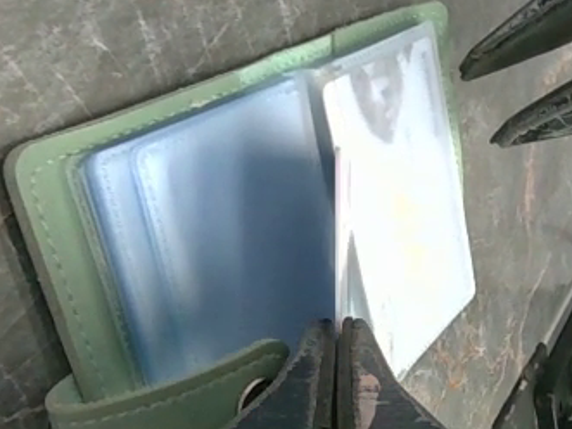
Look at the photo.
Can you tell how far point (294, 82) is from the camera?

Somewhere near 6.9 inches.

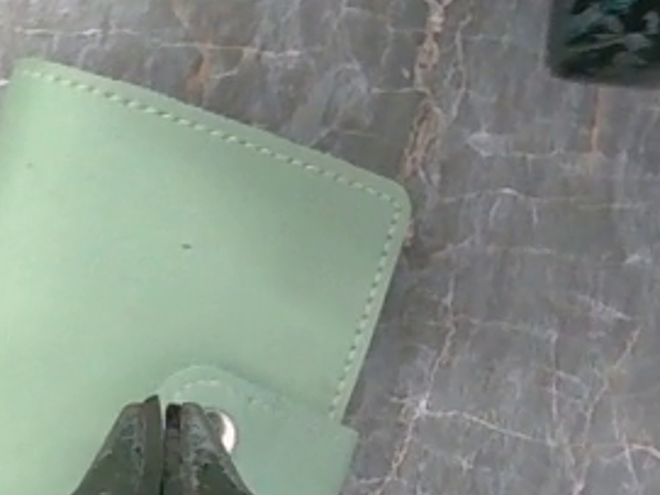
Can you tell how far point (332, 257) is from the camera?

Somewhere near 7.5 inches.

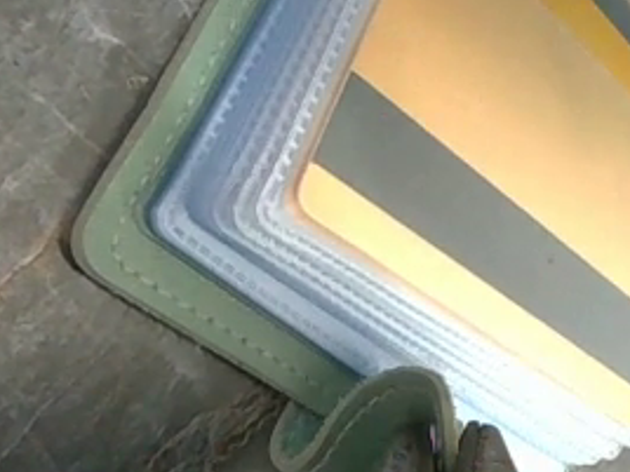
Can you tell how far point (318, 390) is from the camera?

Somewhere near 5.8 inches.

